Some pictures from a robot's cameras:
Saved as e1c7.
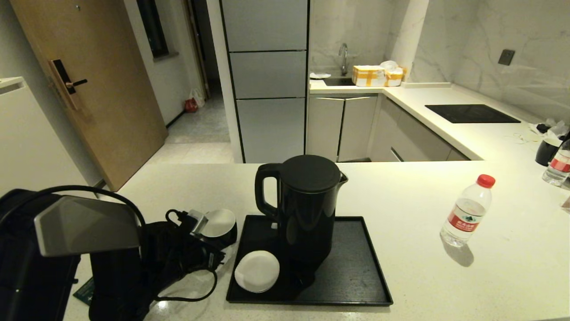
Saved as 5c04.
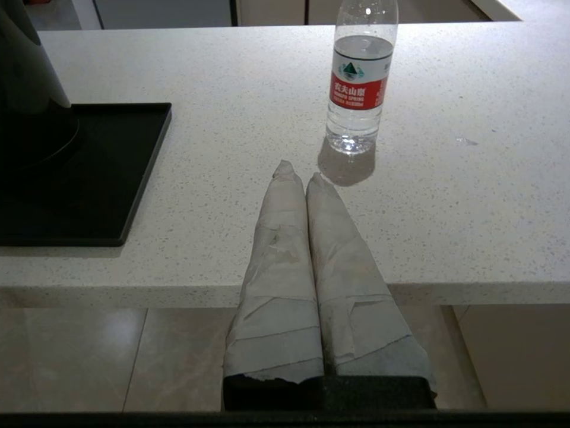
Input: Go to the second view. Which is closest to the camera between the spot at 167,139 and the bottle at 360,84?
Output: The bottle at 360,84
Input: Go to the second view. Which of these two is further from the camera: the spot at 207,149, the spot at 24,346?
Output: The spot at 24,346
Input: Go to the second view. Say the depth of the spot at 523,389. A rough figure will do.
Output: 0.88 meters
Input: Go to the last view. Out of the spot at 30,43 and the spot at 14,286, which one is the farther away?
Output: The spot at 30,43
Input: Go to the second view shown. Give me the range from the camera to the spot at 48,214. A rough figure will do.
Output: 0.38 meters
